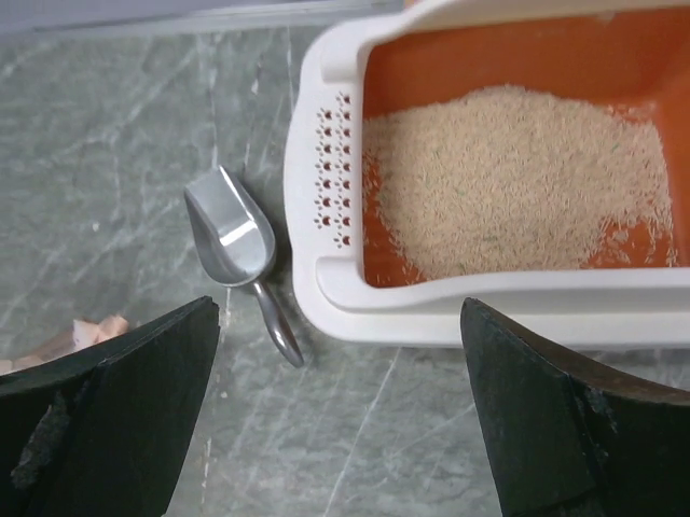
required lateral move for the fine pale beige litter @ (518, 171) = right
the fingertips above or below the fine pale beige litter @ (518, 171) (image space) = below
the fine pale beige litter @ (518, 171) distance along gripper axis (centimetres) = 25.0
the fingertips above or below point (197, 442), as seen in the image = above
